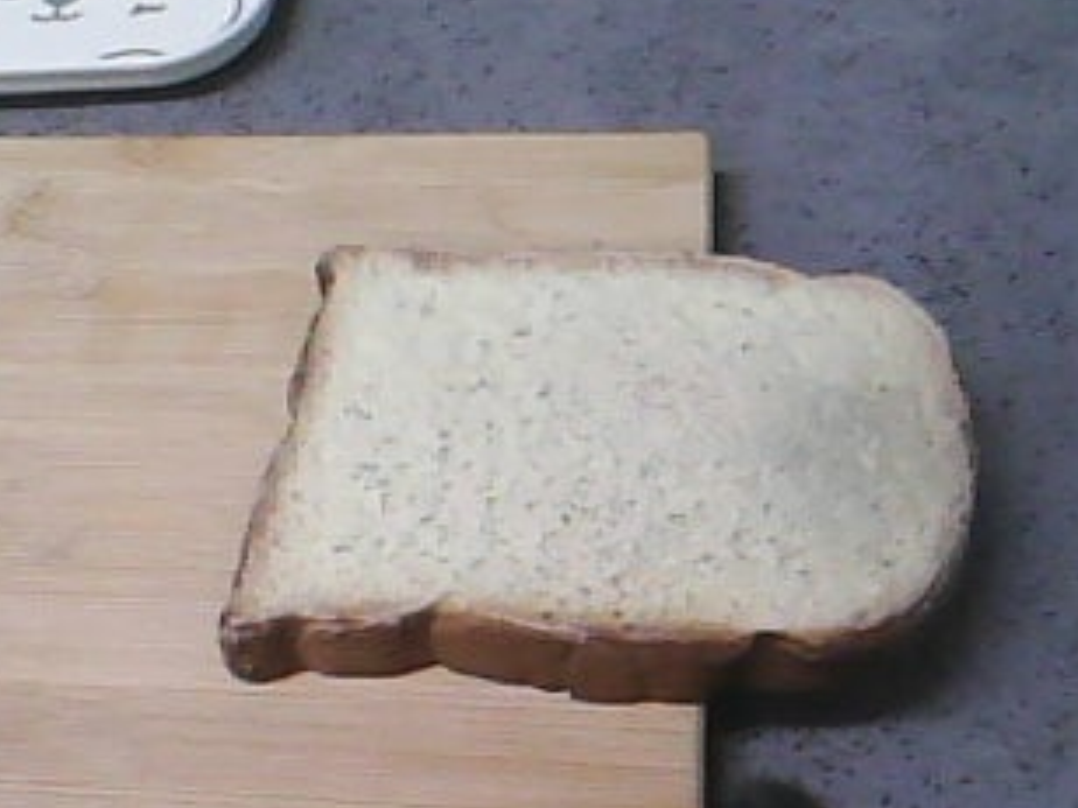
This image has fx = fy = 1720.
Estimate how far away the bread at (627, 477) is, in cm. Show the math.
Actual size ≈ 13.5 cm
Edge pixels: (267, 470), (970, 485)
Apparent size = √((970 - 267)² + (485 - 470)²) = 703 px
Depth = focal length · actual size / apparent size = 1720 · 13.5 / 703 = 33.0 cm
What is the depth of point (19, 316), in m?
0.415
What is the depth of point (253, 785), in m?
0.320
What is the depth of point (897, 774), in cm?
32.2
